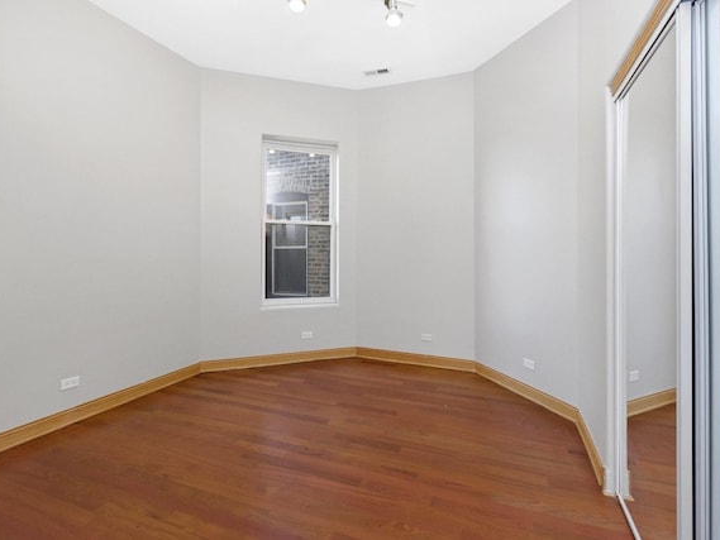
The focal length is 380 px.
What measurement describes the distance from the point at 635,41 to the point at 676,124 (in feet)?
1.82

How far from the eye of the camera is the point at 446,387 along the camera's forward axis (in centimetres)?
331

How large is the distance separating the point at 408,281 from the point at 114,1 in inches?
129

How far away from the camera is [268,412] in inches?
111

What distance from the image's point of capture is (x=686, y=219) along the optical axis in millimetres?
1080

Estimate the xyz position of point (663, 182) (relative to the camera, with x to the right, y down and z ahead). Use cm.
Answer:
(104, -30, 126)

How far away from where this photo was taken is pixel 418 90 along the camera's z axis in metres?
3.93

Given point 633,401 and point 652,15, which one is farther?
point 633,401

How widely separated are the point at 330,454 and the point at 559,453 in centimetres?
133

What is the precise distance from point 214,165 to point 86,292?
5.46ft

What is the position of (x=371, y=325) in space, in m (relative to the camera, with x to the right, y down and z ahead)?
(0.13, 0.62, 4.21)

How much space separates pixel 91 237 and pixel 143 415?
1.35 metres

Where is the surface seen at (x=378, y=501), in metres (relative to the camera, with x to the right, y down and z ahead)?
(0.09, 1.08, 1.76)

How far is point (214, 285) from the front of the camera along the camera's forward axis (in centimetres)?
381

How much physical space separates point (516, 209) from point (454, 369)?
1.69 metres

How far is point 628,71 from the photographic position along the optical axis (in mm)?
1564

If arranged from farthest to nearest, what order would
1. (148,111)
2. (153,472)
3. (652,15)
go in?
1. (148,111)
2. (153,472)
3. (652,15)

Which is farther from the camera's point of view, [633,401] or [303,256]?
[303,256]

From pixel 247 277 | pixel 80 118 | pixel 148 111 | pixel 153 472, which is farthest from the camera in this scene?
pixel 247 277

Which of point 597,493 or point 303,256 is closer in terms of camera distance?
point 597,493

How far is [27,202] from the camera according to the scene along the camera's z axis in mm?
2414

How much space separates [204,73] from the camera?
3.76 metres

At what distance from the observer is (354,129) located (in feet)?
13.8
